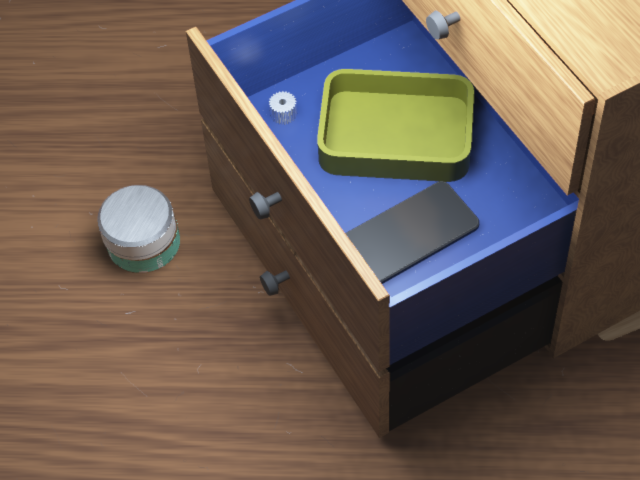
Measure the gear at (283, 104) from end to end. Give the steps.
True span ≈ 3.6 cm
Edge pixels: (283, 91), (283, 124)
Span in pixels = 124 - 91 = 33 px
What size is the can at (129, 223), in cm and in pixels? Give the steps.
True span ≈ 8.2 cm
Edge pixels: (100, 231), (172, 213)
Span in pixels = sqrt((172 - 100)^2 + (231 - 213)^2) = 74 px
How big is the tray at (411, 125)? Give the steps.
True span ≈ 16.0 cm
Edge pixels: (319, 121), (471, 129)
Span in pixels = sqrt((471 - 319)^2 + (129 - 121)^2) = 152 px
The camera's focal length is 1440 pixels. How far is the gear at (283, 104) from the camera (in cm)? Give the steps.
Distance = focal length * true span / span in pixels = 1440 * 3.6 / 33 = 157.1 cm
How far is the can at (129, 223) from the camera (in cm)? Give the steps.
Distance = focal length * true span / span in pixels = 1440 * 8.2 / 74 = 159.6 cm
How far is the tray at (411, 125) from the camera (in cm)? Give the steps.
Distance = focal length * true span / span in pixels = 1440 * 16.0 / 152 = 151.6 cm
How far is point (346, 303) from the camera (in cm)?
138.7
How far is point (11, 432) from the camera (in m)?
1.546
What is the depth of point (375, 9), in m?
1.594
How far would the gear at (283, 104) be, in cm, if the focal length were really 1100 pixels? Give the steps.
Distance = focal length * true span / span in pixels = 1100 * 3.6 / 33 = 120.0 cm
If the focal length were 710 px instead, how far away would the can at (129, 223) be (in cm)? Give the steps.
Distance = focal length * true span / span in pixels = 710 * 8.2 / 74 = 78.7 cm
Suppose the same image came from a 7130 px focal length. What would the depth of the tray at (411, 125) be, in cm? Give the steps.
Distance = focal length * true span / span in pixels = 7130 * 16.0 / 152 = 750.5 cm
